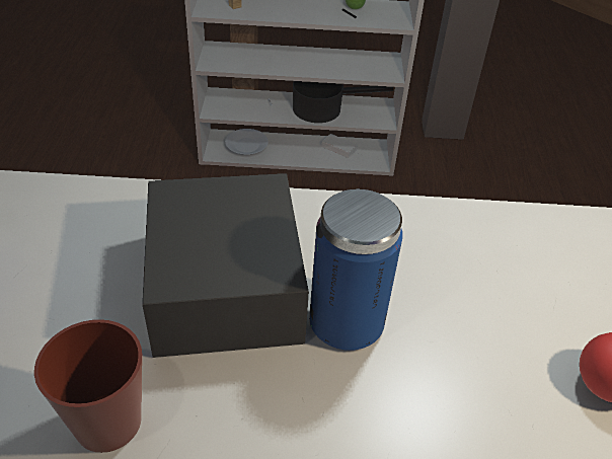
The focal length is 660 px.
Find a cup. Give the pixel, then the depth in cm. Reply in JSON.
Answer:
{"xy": [94, 376], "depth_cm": 58.9}

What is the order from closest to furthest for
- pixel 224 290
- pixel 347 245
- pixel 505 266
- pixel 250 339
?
pixel 347 245 → pixel 224 290 → pixel 250 339 → pixel 505 266

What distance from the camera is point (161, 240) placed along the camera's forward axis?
643mm

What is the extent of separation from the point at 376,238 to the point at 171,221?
222 millimetres

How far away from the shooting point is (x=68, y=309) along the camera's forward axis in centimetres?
68.0

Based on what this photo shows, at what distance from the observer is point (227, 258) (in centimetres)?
63.0

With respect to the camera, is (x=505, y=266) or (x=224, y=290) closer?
(x=224, y=290)

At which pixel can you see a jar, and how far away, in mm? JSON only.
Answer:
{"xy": [354, 268], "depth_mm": 570}

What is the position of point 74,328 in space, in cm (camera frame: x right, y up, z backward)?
(-19.3, -8.3, -55.0)

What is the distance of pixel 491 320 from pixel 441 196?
1609mm

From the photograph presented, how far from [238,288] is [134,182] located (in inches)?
11.57

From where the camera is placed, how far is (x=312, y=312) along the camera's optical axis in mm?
653

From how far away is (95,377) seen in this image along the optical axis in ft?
1.935

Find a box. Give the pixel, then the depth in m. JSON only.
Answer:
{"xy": [223, 265], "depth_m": 0.623}

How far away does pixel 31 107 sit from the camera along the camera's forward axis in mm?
2533

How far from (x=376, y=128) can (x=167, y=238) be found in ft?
5.376

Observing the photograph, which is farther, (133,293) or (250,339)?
(133,293)

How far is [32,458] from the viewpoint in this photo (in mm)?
564

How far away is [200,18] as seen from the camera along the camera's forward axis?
6.395ft

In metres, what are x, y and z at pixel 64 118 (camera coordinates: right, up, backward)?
(-0.915, 0.422, -2.495)
